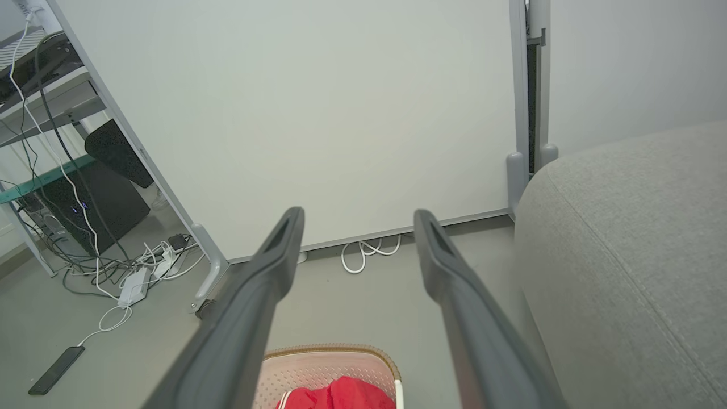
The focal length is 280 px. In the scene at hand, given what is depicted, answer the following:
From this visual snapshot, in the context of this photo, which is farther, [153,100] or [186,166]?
[186,166]

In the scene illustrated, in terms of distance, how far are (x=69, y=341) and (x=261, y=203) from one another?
943mm

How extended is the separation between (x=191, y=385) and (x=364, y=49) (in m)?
0.650

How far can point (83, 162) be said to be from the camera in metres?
1.518

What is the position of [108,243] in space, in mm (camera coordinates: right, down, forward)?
(-1419, 226, 1511)

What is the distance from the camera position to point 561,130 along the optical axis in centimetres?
63.8

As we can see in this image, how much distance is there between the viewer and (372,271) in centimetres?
81.9

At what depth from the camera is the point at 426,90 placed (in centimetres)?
61.9

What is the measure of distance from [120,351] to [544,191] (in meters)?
1.218

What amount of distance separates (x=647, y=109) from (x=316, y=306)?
0.931 m

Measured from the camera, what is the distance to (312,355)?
18.96 inches

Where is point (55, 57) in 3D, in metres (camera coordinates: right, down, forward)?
(-0.859, -0.414, 0.723)

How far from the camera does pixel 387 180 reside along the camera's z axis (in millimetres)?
744

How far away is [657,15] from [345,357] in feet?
2.875

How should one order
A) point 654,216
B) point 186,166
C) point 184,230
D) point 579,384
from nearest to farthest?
1. point 654,216
2. point 579,384
3. point 186,166
4. point 184,230

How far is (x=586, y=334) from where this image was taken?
26.5 centimetres

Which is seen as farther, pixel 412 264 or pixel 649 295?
pixel 412 264

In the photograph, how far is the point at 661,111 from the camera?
0.584 m

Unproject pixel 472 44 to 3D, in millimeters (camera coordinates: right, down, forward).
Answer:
(230, -329, 564)

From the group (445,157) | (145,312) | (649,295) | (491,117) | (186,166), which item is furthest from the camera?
(145,312)

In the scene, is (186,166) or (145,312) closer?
(186,166)

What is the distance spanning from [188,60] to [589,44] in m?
0.871

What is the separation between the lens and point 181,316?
0.902 metres
